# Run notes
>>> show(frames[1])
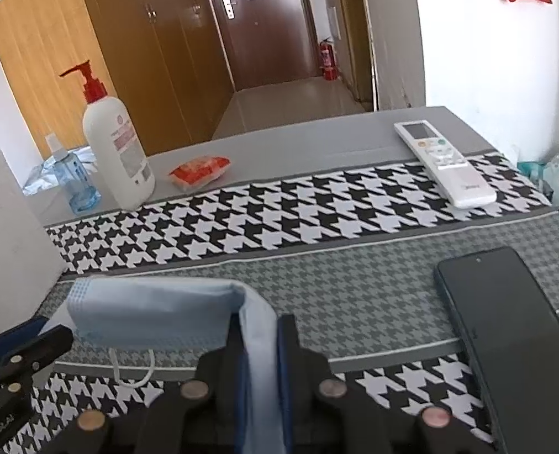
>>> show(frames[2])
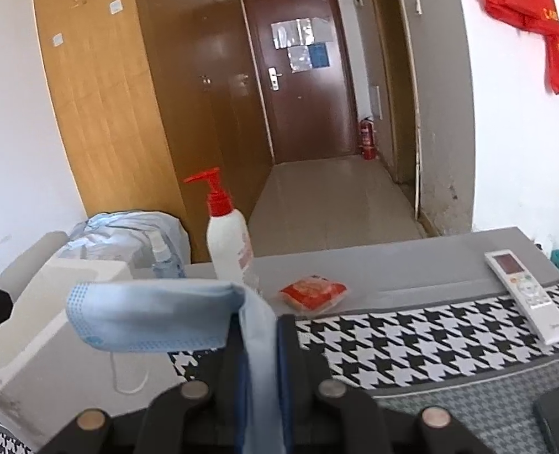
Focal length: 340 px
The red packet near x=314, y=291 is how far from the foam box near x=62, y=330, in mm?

300

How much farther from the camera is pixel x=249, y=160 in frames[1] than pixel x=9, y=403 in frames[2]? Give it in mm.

299

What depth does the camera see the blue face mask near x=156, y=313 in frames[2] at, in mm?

114

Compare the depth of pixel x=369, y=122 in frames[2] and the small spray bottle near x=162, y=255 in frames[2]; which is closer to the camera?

small spray bottle near x=162, y=255 in frames[2]

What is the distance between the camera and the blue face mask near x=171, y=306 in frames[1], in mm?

118

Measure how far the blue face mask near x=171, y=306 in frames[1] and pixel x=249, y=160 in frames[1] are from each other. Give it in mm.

350

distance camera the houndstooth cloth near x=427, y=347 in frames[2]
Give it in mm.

334

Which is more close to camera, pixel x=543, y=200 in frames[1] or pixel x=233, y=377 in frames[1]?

pixel x=233, y=377 in frames[1]

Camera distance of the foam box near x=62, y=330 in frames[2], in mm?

205

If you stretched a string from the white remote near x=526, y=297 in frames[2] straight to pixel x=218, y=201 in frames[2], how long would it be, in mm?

396

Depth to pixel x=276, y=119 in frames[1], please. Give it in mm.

2681

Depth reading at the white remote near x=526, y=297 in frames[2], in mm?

331

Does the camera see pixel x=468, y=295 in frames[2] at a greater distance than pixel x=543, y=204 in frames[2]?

No

